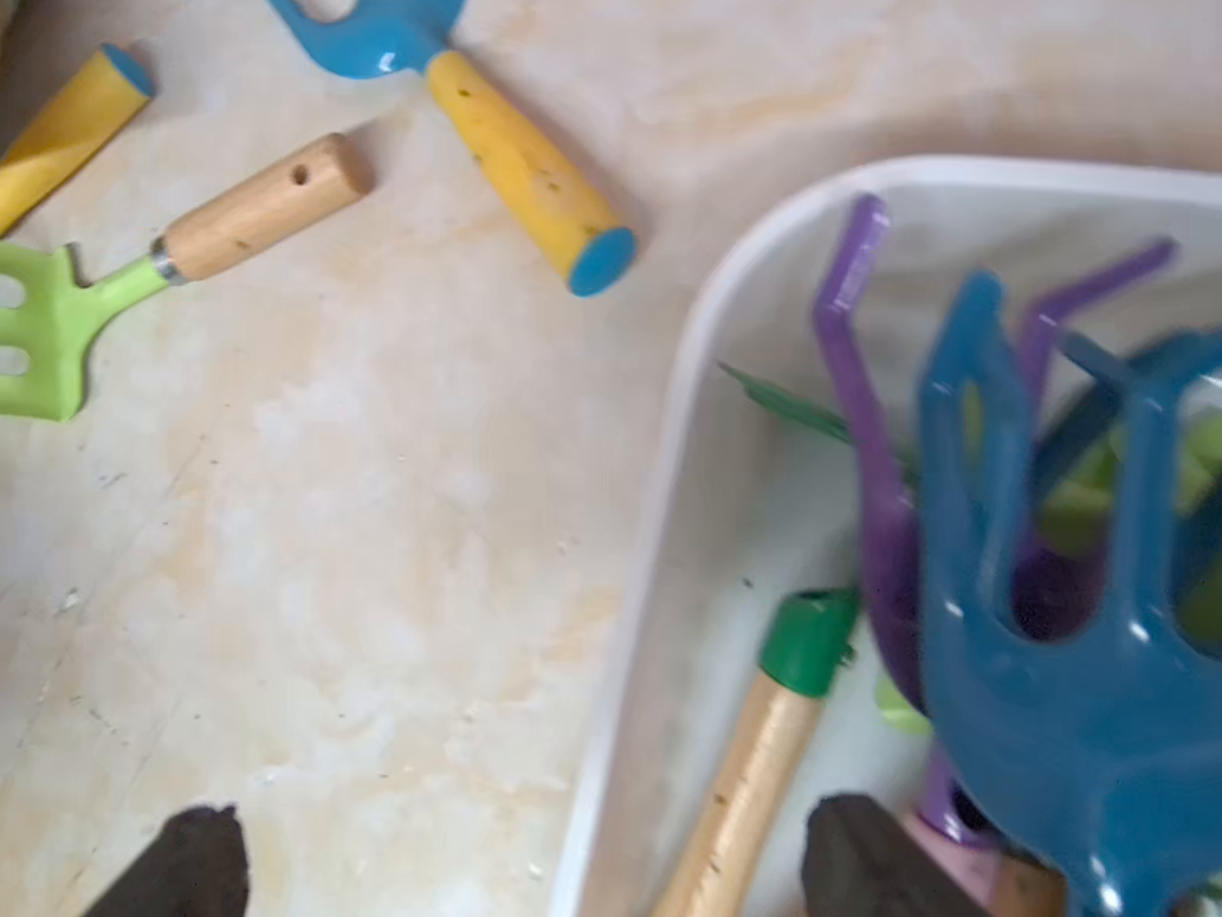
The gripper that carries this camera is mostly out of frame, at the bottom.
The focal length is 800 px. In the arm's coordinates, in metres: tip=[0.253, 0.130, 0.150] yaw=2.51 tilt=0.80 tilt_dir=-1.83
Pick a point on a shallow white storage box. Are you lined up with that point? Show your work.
Shallow white storage box: at (761, 257)
Going straight down, the gripper lands at: (689, 751)
Offset right in the image ≈ 0.030 m
Offset up in the image ≈ 0.104 m
Image right, in the arm's axes = (cos(yaw), sin(yaw)) = (cos(2.51), sin(2.51)) = (-0.807, 0.590)
Image up, in the arm's axes = (-sin(yaw), cos(yaw)) = (-0.590, -0.807)
Move = offset right * image right + offset up * image up = 0.030 * (-0.807, 0.590) + 0.104 * (-0.590, -0.807) = (-0.086, -0.066) m
Goal = tip + move = (0.253, 0.130) + (-0.086, -0.066) = (0.167, 0.064) m
Length of the move = sqrt((-0.086)^2 + (-0.066)^2) = 0.108 m
Lined up (within 0.02 m)? 0.108 >= 0.02, so no
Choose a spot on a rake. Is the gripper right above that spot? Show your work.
Rake: at (1143, 698)
Going straight down, the gripper lands at: (689, 751)
Offset right in the image ≈ 0.088 m
Offset up in the image ≈ 0.017 m
Image right, in the arm's axes = (cos(yaw), sin(yaw)) = (cos(2.51), sin(2.51)) = (-0.807, 0.590)
Image up, in the arm's axes = (-sin(yaw), cos(yaw)) = (-0.590, -0.807)
Move = offset right * image right + offset up * image up = 0.088 * (-0.807, 0.590) + 0.017 * (-0.590, -0.807) = (-0.081, 0.038) m
Goal = tip + move = (0.253, 0.130) + (-0.081, 0.038) = (0.172, 0.168) m
Length of the move = sqrt((-0.081)^2 + 0.038^2) = 0.089 m
Lined up (within 0.02 m)? 0.089 >= 0.02, so no
